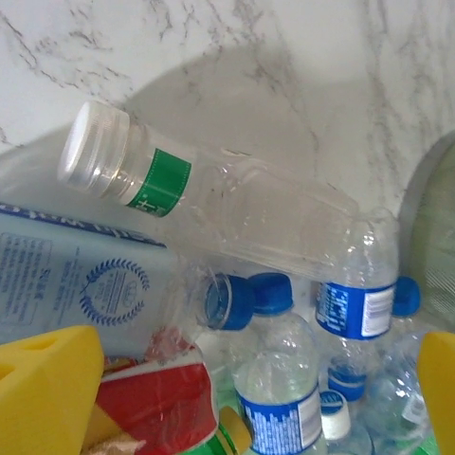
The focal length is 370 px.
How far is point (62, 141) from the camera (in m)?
0.182
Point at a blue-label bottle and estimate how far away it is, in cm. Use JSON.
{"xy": [304, 384], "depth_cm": 23.4}
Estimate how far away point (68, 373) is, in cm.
7.9
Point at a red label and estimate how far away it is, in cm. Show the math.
Pixel: (153, 398)
Edge pixels: (114, 423), (212, 390)
Apparent size = sqrt((212 - 114)^2 + (423 - 390)^2) = 103 px
Real size: about 4.9 cm
Depth = focal length * real size / apparent size = 370 * 4.9 / 103 = 17.6 cm
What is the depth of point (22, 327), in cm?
13.7
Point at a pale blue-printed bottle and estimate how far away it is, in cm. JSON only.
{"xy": [53, 284], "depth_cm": 14.1}
